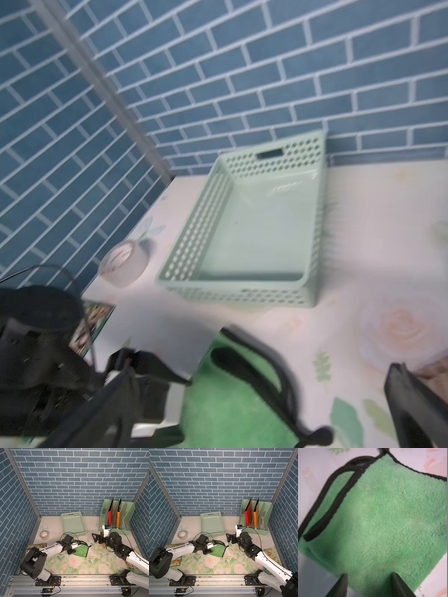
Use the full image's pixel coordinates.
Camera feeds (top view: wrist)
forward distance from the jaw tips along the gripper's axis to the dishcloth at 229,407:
13.5 centimetres
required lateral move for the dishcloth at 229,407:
left
